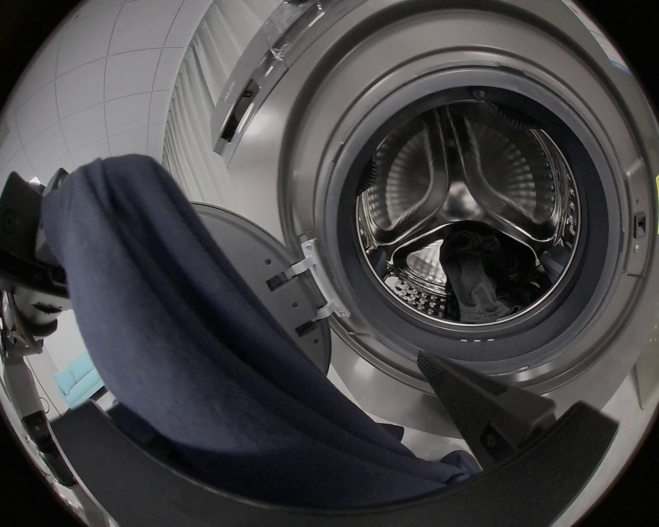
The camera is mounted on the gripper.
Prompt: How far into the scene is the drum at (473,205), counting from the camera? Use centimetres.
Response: 31.0 centimetres

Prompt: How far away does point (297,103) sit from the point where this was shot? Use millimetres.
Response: 155 millimetres

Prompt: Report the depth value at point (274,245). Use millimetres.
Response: 240 millimetres

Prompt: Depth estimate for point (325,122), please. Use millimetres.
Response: 159 millimetres

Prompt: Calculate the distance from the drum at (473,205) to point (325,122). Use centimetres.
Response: 35.0 centimetres

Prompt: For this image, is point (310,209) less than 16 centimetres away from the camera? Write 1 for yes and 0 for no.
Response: 0

